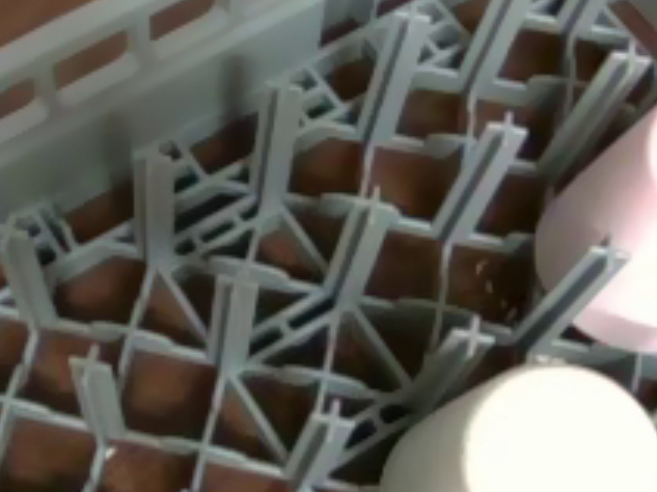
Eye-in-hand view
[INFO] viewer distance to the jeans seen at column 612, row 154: not in frame
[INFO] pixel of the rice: not in this picture
[INFO] viewer distance to the grey rack seen at column 101, row 322: 0.392 m
[INFO] distance between the spot at column 372, row 163 and the spot at column 337, row 42: 0.058 m
